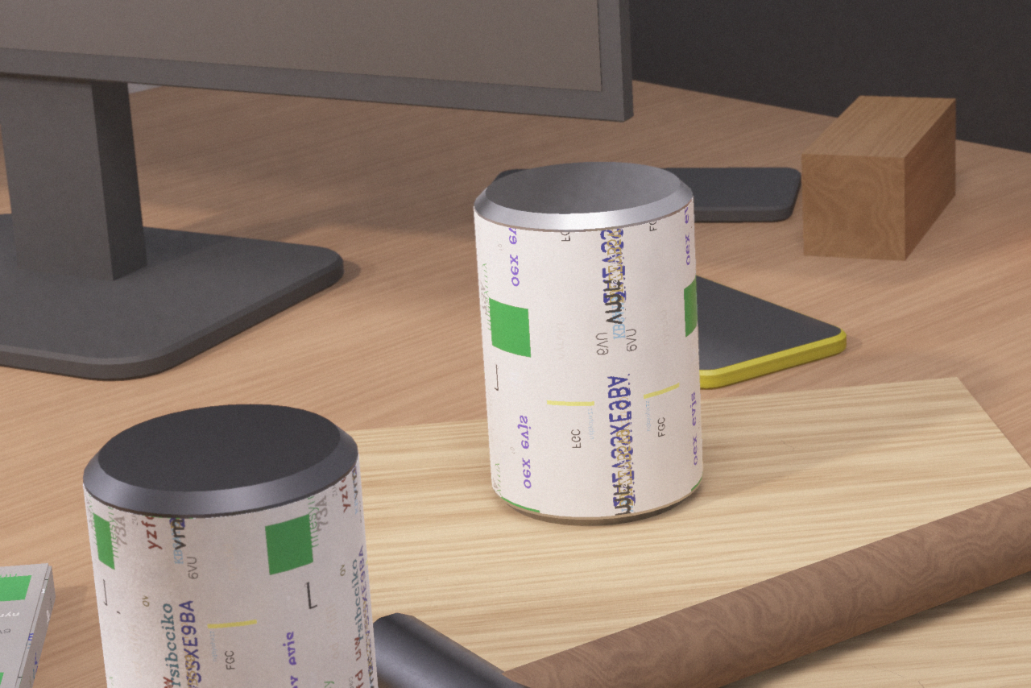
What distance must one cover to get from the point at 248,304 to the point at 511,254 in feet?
0.916

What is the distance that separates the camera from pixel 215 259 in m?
1.161

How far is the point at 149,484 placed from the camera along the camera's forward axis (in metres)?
0.587

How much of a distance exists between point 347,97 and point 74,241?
0.179 metres

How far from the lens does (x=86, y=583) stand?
844 millimetres

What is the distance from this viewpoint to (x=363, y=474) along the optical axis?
3.018ft

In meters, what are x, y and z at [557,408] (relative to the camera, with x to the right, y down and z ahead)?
(0.014, 0.022, 0.846)

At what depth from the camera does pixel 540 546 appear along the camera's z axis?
84.8cm

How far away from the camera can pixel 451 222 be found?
1232mm

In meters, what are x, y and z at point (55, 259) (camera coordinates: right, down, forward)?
(-0.208, -0.038, 1.150)

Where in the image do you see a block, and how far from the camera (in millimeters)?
(879, 177), 1123 millimeters

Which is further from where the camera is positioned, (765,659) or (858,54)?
(858,54)

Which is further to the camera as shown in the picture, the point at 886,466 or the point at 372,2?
the point at 372,2

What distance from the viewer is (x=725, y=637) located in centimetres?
72.8

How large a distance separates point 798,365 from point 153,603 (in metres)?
0.463

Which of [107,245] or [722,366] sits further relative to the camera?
[107,245]

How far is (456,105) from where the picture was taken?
3.295ft

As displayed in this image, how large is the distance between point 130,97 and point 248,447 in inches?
37.63
